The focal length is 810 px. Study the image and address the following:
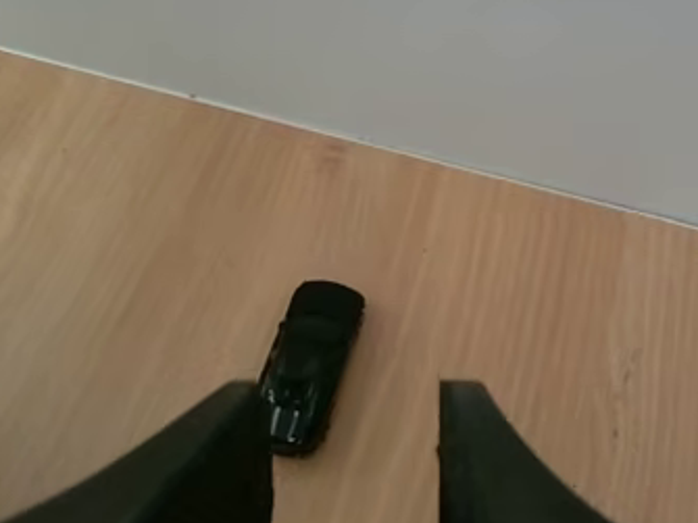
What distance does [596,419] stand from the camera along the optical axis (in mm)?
293

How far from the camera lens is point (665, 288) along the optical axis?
31.6 cm

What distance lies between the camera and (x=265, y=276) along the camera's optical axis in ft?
1.085

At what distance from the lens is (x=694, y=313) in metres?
0.310

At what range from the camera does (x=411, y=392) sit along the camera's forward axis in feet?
0.996

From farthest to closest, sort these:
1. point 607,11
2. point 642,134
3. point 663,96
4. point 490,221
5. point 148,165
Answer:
point 148,165
point 490,221
point 642,134
point 663,96
point 607,11

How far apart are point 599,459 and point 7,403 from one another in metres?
0.215

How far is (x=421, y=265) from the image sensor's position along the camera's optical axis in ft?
1.078

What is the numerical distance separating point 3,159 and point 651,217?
28.1 cm

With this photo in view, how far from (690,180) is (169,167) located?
0.717 feet

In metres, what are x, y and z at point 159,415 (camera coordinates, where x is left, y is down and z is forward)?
(0.067, 0.055, 0.306)

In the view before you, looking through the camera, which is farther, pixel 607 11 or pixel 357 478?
pixel 357 478

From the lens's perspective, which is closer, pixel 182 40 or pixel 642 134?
pixel 642 134

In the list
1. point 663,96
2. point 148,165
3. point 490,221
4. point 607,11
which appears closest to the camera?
point 607,11

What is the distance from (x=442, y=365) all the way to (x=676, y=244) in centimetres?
11.2

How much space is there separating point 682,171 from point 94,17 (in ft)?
0.825

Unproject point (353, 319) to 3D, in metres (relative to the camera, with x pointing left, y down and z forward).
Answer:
(-0.002, 0.021, 0.302)

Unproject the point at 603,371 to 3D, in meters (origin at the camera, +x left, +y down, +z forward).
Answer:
(-0.097, 0.042, 0.302)

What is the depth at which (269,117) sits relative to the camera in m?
0.368

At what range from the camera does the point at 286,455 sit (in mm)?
291

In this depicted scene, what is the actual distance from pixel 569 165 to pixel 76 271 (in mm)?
204

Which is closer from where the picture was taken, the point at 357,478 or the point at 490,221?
the point at 357,478

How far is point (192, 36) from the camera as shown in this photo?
1.102 feet
